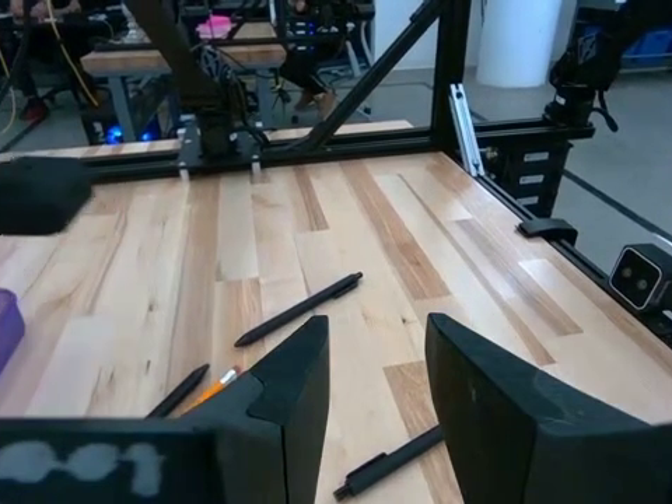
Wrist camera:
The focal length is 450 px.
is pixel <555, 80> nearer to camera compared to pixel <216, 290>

No.

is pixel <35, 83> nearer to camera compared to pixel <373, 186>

No.

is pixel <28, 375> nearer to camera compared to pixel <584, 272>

Yes.

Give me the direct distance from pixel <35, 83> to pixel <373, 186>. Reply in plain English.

In the real scene, pixel <35, 83> and pixel <373, 186> are separated by 456.0 cm, point to point.

